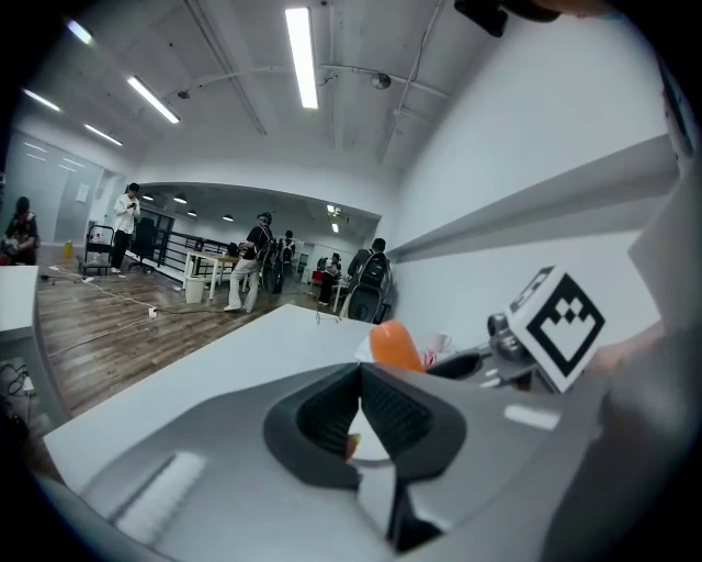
Q1. Say the depth of point (x=378, y=183). Answer in meters.
A1. about 2.66 m

Q2. What distance separates the sausage near (x=394, y=344) from the camera? Answer in meters.
A2. about 0.16 m

Q3. Is point (x=358, y=221) more distant from the camera than 3 m? Yes or no?
A3. yes

Q4. Give the depth of point (x=446, y=296) relative to the camera. Answer in meters.
A4. about 1.13 m

Q5. Between point (x=382, y=136) and point (x=291, y=181), which is further from where the shot was taken?
A5. point (x=291, y=181)

Q6. How much distance separates the camera from point (x=273, y=172)? Answer in meters.
A6. about 2.47 m

Q7. Estimate how far from the lens point (x=210, y=186) is. Answer in meters.
A7. about 2.44 m

Q8. The sausage near (x=394, y=344) from point (x=291, y=181), distance? Answer in meters.
A8. about 3.14 m

